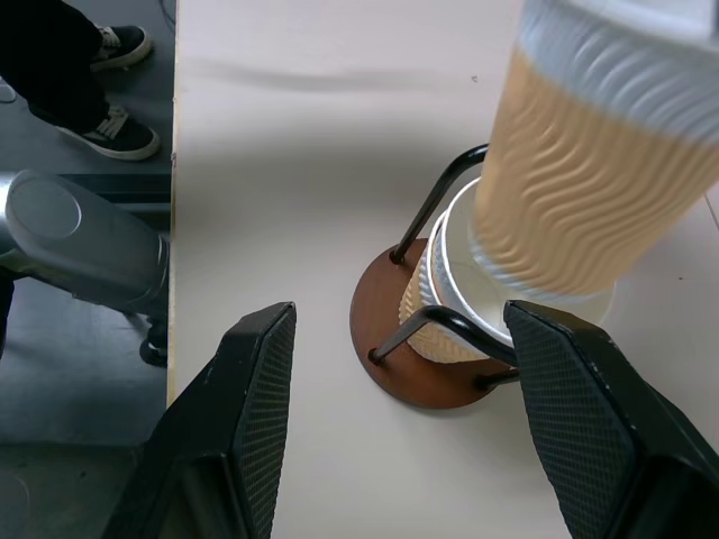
distance camera to pixel column 601, row 512: 0.07 m.
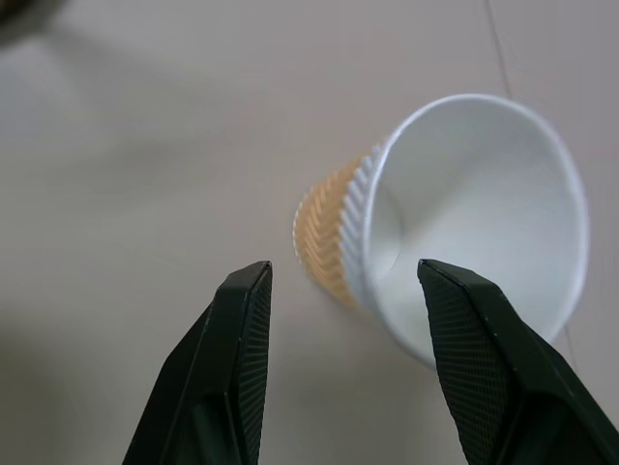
distance camera to pixel column 23, row 174: 0.14 m.
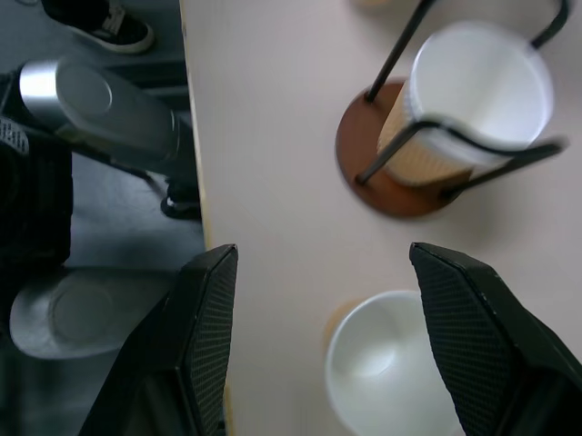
distance camera to pixel column 294, row 157: 0.28 m.
